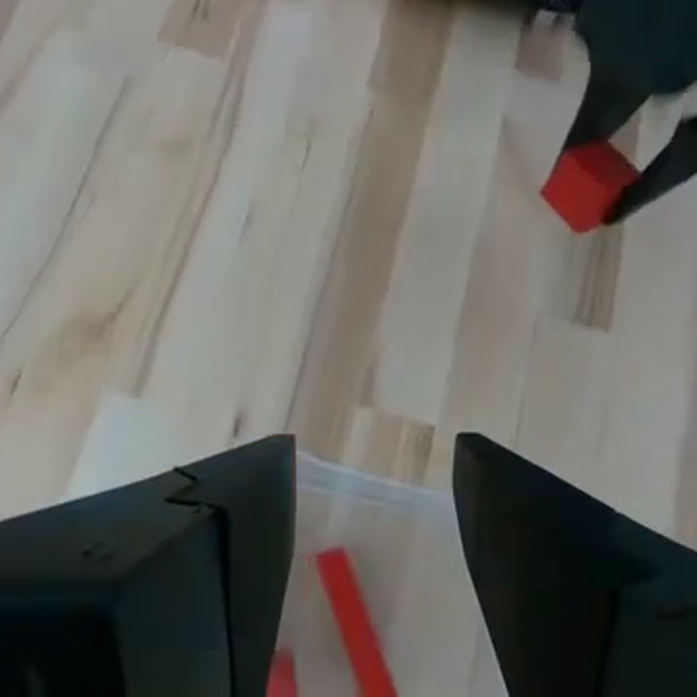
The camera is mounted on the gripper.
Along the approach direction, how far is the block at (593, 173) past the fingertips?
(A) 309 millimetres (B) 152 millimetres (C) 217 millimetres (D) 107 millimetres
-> C
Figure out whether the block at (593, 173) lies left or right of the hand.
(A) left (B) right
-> B
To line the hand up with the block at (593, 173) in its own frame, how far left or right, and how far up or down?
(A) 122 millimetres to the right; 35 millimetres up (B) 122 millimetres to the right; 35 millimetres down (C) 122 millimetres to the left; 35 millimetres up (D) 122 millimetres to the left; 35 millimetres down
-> A
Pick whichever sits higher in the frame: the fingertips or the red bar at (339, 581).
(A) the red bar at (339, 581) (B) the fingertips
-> B
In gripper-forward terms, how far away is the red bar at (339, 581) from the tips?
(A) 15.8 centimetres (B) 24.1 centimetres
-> A
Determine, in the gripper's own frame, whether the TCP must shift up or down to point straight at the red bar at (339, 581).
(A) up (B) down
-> B
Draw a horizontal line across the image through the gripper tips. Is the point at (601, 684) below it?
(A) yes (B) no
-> A
